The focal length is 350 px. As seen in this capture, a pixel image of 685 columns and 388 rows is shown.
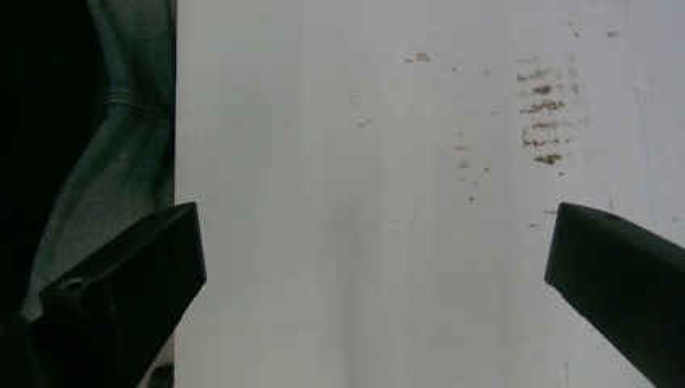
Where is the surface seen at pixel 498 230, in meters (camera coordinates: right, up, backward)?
(0.096, -0.023, -0.216)

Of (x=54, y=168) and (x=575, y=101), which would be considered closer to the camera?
(x=575, y=101)

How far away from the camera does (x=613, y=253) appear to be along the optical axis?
79mm

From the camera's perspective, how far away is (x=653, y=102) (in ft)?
0.731

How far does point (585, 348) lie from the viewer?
209mm

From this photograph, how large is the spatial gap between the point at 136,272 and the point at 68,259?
29.8 centimetres

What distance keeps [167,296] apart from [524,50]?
246 mm

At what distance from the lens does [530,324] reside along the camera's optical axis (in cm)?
21.0

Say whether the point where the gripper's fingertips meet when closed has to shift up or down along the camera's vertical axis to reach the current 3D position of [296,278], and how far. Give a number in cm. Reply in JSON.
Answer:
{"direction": "down", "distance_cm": 4.5}

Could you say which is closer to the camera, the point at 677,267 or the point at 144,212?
the point at 677,267

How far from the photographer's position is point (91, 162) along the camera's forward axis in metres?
0.310

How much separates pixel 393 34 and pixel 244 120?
0.111 metres

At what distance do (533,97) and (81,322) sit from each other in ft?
0.818

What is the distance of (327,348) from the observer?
0.210 m

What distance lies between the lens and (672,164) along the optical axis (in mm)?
219

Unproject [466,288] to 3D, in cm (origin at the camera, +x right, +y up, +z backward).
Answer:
(7.5, -5.8, -21.3)

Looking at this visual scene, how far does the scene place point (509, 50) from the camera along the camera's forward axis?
227mm

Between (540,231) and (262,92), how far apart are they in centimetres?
19.5

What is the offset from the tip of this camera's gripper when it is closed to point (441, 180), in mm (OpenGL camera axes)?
(54, 15, -107)

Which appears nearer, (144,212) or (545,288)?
(545,288)

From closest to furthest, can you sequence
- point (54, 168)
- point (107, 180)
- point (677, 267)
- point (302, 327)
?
1. point (677, 267)
2. point (302, 327)
3. point (54, 168)
4. point (107, 180)

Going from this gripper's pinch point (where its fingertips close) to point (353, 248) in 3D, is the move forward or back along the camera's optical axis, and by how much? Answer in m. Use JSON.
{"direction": "forward", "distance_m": 0.103}

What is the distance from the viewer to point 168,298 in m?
0.077

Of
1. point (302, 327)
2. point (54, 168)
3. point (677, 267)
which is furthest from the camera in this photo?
point (54, 168)

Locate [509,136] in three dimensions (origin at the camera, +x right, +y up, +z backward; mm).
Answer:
(106, 36, -221)

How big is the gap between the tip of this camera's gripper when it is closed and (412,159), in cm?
11.7

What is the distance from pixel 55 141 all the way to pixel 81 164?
0.026m
